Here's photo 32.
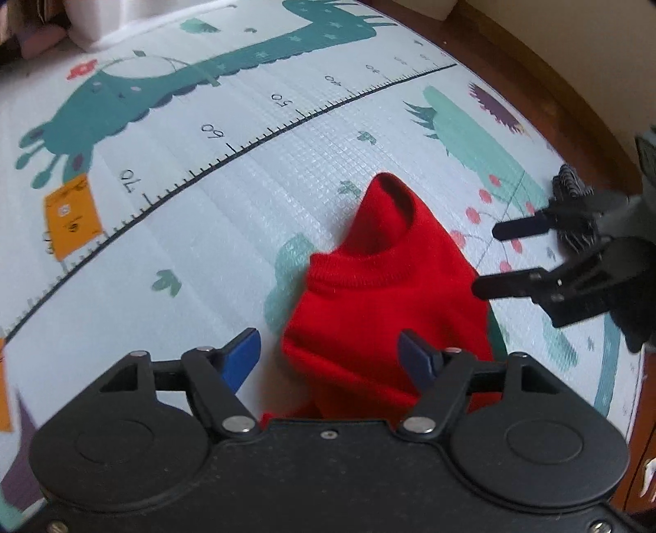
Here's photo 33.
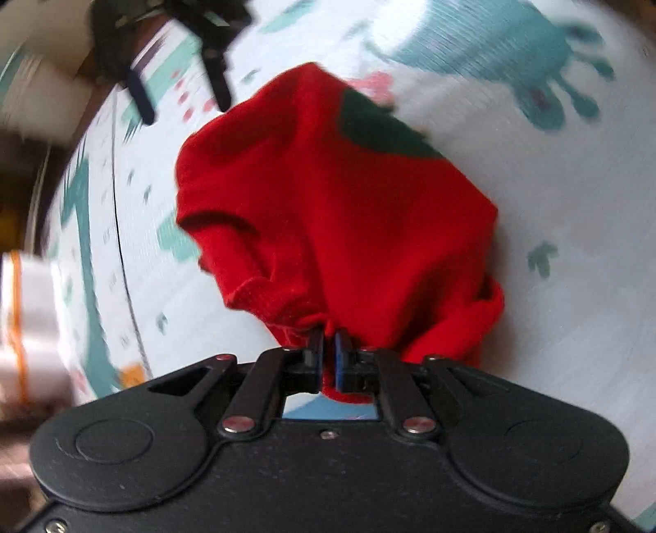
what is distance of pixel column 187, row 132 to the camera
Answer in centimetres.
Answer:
33.4 cm
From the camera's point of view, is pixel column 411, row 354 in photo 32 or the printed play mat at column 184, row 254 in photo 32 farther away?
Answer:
the printed play mat at column 184, row 254 in photo 32
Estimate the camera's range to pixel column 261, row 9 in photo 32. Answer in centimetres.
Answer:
46.5 cm
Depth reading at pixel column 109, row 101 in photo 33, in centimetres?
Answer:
56.3 cm
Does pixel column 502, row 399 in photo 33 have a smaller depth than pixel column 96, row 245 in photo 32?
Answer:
yes
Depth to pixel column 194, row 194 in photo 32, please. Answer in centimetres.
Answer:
25.8 cm
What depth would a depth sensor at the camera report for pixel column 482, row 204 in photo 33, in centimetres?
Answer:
15.2 cm
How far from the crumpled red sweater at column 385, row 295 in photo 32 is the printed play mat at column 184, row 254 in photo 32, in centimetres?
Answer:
16.4 cm
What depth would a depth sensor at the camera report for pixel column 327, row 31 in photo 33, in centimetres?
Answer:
26.0 cm
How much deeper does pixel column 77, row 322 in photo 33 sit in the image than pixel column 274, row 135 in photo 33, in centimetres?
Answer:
28.5 cm
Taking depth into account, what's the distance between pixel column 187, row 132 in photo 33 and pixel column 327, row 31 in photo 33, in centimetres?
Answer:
21.1 cm
